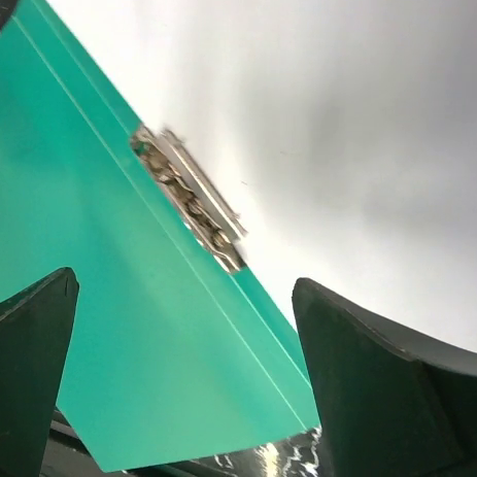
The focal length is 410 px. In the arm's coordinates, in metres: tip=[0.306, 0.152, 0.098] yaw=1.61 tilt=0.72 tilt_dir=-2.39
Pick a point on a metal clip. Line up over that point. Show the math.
Metal clip: pixel (205, 211)
Where the gripper would land: (258, 225)
Gap right in the image ≈ -0.030 m
Gap up in the image ≈ 0.004 m
Image right, in the arm's axes = (cos(yaw), sin(yaw)) = (cos(1.61), sin(1.61)) = (-0.039, 0.999)
Image up, in the arm's axes = (-sin(yaw), cos(yaw)) = (-0.999, -0.039)
Move = gap right × image right + gap up × image up = -0.030 × (-0.039, 0.999) + 0.004 × (-0.999, -0.039) = (-0.003, -0.030) m
Target = tip + move = (0.306, 0.152) + (-0.003, -0.030) = (0.303, 0.122) m
Distance to move = √((-0.003)² + (-0.030)²) = 0.030 m
Lined up to begin with (within 0.02 m)? 0.030 ≥ 0.02, so no
